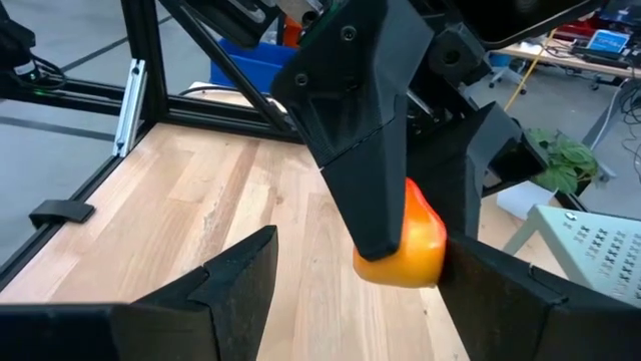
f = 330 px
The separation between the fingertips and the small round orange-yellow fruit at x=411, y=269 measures 0.022 meters.
